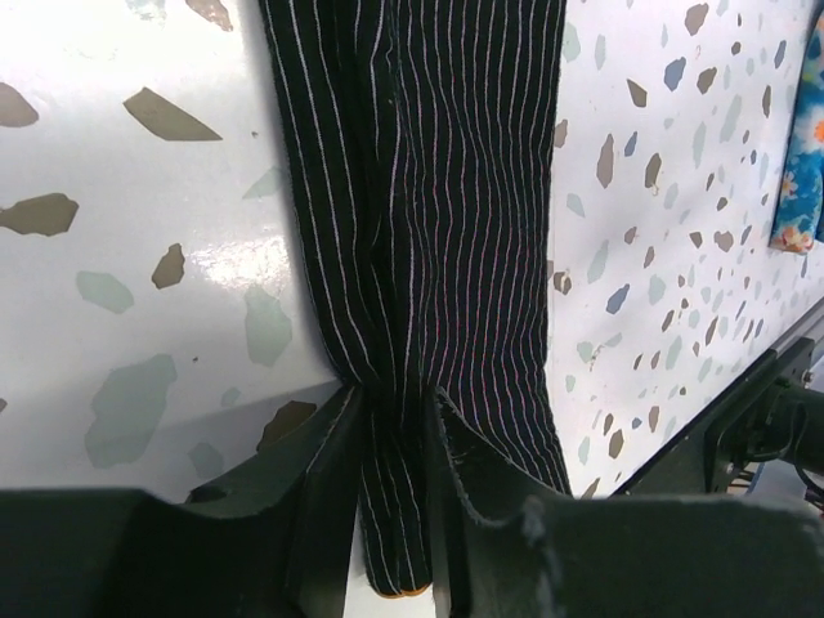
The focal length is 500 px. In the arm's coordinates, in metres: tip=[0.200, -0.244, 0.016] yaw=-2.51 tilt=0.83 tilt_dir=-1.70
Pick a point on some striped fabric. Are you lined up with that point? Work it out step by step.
Striped fabric: at (419, 102)
Where the gripper would land if lowered vertically: (392, 395)
Offset right in the picture ≈ 0.010 m
Offset up in the picture ≈ 0.081 m
Picture right, in the arm's axes = (cos(yaw), sin(yaw)) = (cos(-2.51), sin(-2.51)) = (-0.807, -0.590)
Picture up, in the arm's axes = (-sin(yaw), cos(yaw)) = (0.590, -0.807)
Move = offset right × picture right + offset up × picture up = 0.010 × (-0.807, -0.590) + 0.081 × (0.590, -0.807) = (0.040, -0.071) m
New position = tip + move = (0.200, -0.244) + (0.040, -0.071) = (0.240, -0.315) m
Length of the move = √(0.040² + (-0.071)²) = 0.081 m
Lined up (within 0.02 m)? 0.081 ≥ 0.02, so no
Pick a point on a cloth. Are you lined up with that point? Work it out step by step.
Cloth: at (796, 228)
Where the gripper would land if lowered vertically: (392, 395)
Offset right in the picture ≈ 0.333 m
Offset up in the picture ≈ 0.028 m
Picture right, in the arm's axes = (cos(yaw), sin(yaw)) = (cos(-2.51), sin(-2.51)) = (-0.807, -0.590)
Picture up, in the arm's axes = (-sin(yaw), cos(yaw)) = (0.590, -0.807)
Move = offset right × picture right + offset up × picture up = 0.333 × (-0.807, -0.590) + 0.028 × (0.590, -0.807) = (-0.252, -0.219) m
New position = tip + move = (0.200, -0.244) + (-0.252, -0.219) = (-0.052, -0.463) m
Length of the move = √((-0.252)² + (-0.219)²) = 0.334 m
Lined up (within 0.02 m)? 0.334 ≥ 0.02, so no
